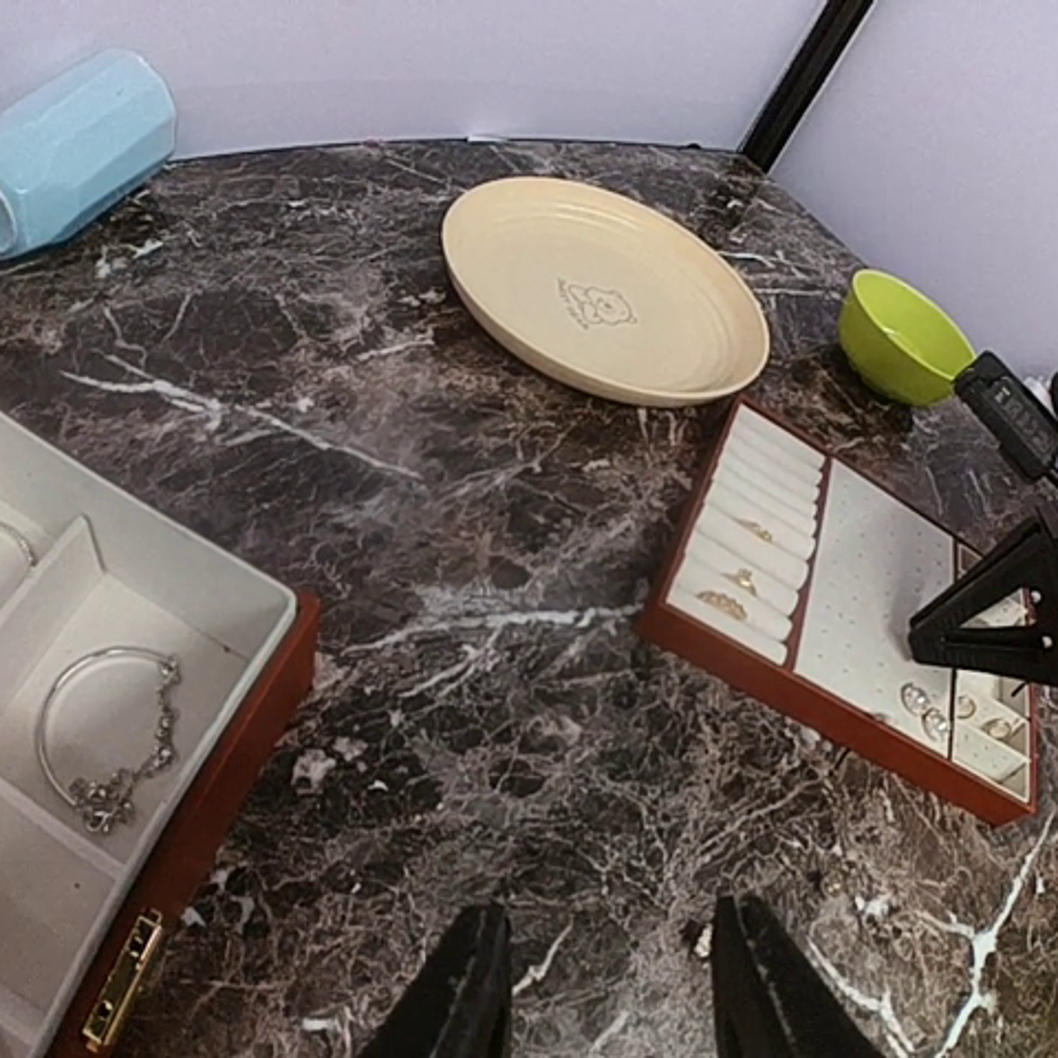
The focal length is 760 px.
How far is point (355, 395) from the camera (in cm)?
32.4
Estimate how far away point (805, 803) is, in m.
0.29
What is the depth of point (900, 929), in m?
0.27
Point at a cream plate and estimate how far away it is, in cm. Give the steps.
Location: (594, 287)
Endpoints: (446, 216), (758, 371)
Apparent size = √((758 − 446)² + (371 − 216)²) = 348 px
Actual size ≈ 19.4 cm
Depth = focal length × actual size ÷ apparent size = 760 × 19.4 ÷ 348 = 42.4 cm
